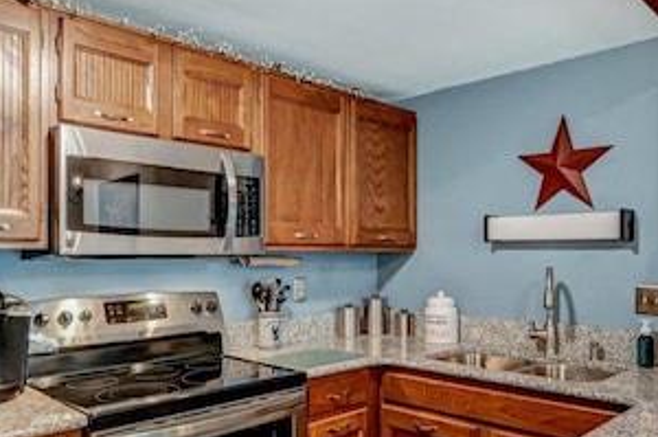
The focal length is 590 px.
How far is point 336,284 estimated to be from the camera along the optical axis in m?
3.36

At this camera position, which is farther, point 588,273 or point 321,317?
point 321,317

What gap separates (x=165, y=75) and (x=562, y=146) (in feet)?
5.82

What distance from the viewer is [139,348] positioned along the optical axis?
8.23 feet

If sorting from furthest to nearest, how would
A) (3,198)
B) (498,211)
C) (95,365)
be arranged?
1. (498,211)
2. (95,365)
3. (3,198)

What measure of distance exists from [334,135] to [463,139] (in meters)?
0.72

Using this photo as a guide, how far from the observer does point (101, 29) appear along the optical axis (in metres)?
2.24

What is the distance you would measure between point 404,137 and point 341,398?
5.09 feet

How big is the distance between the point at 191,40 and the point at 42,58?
1.96 ft

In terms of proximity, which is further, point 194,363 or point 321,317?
point 321,317

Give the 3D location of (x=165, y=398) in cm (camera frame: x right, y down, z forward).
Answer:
(-51, 58, 193)

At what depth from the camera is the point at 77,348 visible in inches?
92.7

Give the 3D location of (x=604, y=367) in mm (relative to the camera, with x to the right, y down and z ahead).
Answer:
(1198, 648, 2442)

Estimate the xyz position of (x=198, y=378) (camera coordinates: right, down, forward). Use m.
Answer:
(-0.48, 0.60, 2.25)

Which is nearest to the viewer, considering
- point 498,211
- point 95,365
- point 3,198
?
point 3,198

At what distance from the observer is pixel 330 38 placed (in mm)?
2606

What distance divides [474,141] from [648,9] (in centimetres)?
112

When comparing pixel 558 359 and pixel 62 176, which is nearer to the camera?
pixel 62 176

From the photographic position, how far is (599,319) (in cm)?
256

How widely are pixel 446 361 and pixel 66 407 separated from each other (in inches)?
61.2

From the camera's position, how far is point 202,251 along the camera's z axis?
8.00ft

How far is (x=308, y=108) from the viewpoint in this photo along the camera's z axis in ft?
9.49

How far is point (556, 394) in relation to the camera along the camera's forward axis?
2046 mm
